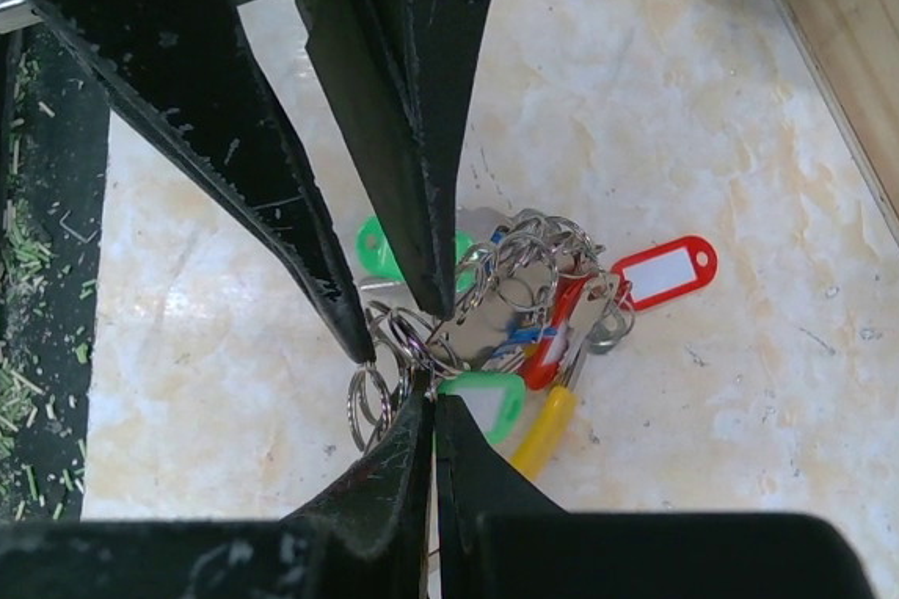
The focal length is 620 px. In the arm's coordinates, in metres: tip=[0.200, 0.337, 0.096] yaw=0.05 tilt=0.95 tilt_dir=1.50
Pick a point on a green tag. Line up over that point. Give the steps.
Green tag: pixel (491, 395)
Where the gripper would land: (405, 391)
Gap right in the image ~ 0.017 m
Gap up in the image ~ 0.001 m
Image right, in the arm's axes = (cos(yaw), sin(yaw)) = (cos(0.05), sin(0.05)) = (0.999, 0.050)
Image up, in the arm's axes = (-sin(yaw), cos(yaw)) = (-0.050, 0.999)
Move = gap right * image right + gap up * image up = 0.017 * (0.999, 0.050) + 0.001 * (-0.050, 0.999) = (0.017, 0.002) m
Target = tip + move = (0.200, 0.337) + (0.017, 0.002) = (0.217, 0.339) m
Length of the move = sqrt(0.017**2 + 0.002**2) = 0.017 m
Already lined up (within 0.02 m)? 0.017 < 0.02, so yes
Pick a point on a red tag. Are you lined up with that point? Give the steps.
Red tag: pixel (672, 270)
Where the gripper would land: (405, 391)
Gap right in the image ~ 0.107 m
Gap up in the image ~ 0.048 m
Image right, in the arm's axes = (cos(yaw), sin(yaw)) = (cos(0.05), sin(0.05)) = (0.999, 0.050)
Image up, in the arm's axes = (-sin(yaw), cos(yaw)) = (-0.050, 0.999)
Move = gap right * image right + gap up * image up = 0.107 * (0.999, 0.050) + 0.048 * (-0.050, 0.999) = (0.104, 0.053) m
Target = tip + move = (0.200, 0.337) + (0.104, 0.053) = (0.304, 0.390) m
Length of the move = sqrt(0.104**2 + 0.053**2) = 0.117 m
Lined up (within 0.02 m)? 0.117 >= 0.02, so no
